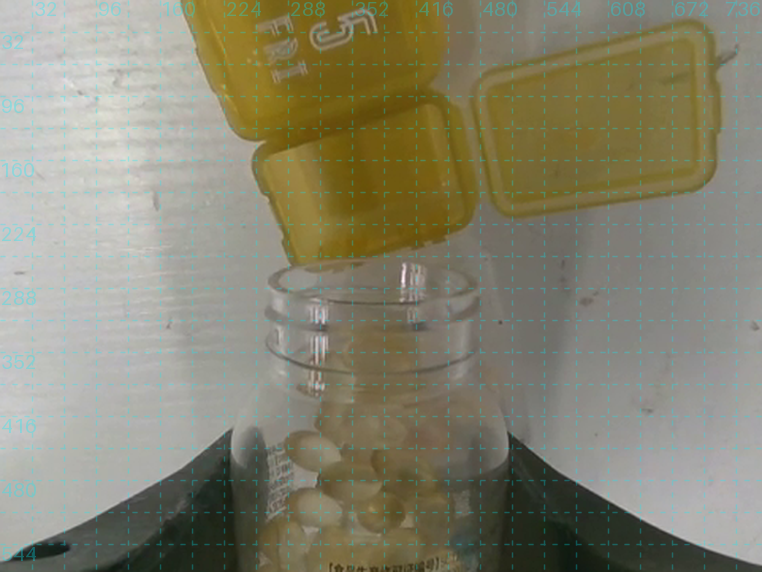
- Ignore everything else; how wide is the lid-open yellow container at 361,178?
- Approx. 2.6 cm
